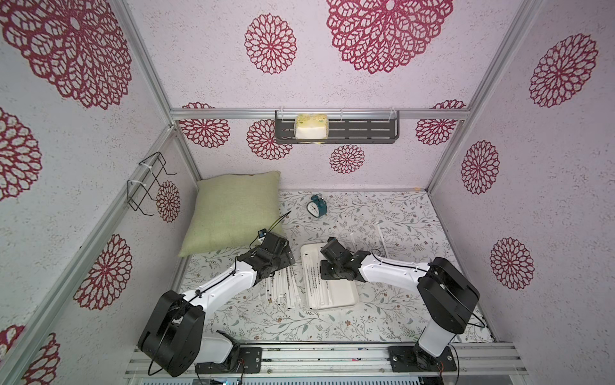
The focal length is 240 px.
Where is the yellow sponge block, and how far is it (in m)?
(312, 127), 0.922 m
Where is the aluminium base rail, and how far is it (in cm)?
(476, 359), 77.2 cm
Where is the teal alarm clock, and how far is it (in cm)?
(317, 206), 108.1 cm
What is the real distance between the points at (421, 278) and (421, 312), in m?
0.455
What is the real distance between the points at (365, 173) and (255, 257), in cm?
79.1
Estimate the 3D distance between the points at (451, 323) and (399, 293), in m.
0.434
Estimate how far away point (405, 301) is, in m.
0.881
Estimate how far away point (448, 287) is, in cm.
51.7
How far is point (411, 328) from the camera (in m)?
0.823
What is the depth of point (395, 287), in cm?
91.1
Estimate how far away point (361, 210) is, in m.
1.163
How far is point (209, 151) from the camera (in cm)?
109.9
